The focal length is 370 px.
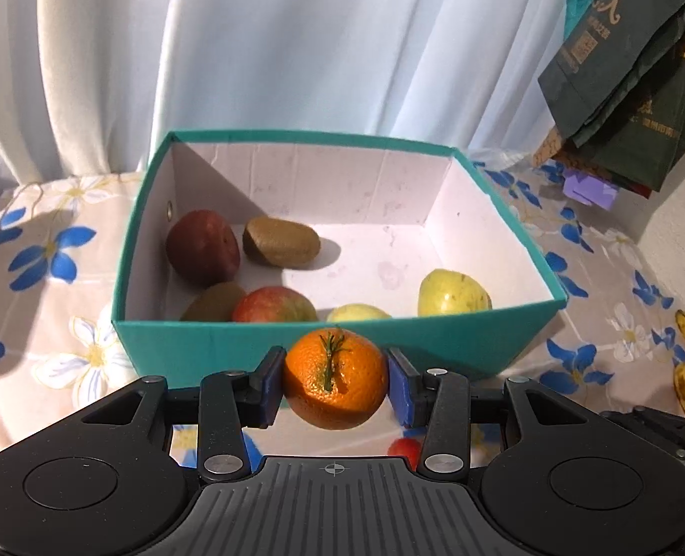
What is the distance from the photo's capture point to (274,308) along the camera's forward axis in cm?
22.3

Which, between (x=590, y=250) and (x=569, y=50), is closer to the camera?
(x=569, y=50)

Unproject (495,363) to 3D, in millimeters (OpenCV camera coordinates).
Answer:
(124, 70, 279)

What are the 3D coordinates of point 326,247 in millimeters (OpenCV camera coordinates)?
(-16, -31, 374)

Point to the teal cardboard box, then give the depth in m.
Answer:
(257, 337), 0.175 m

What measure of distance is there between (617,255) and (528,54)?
360mm

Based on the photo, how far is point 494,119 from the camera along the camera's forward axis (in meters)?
0.556

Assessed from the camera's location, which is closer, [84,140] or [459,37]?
[84,140]

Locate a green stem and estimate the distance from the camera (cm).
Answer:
[329,363], 11.9 cm

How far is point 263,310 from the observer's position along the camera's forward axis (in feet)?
0.726

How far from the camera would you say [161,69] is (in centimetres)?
31.3

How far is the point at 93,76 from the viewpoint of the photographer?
11.18 inches

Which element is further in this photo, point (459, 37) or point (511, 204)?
point (511, 204)

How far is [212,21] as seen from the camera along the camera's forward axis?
302 millimetres

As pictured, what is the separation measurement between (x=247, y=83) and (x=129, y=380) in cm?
34.2

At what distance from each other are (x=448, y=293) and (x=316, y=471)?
0.245m

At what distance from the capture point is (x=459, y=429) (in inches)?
2.91

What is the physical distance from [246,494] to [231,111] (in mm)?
438

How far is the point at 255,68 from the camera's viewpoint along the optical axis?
1.229ft
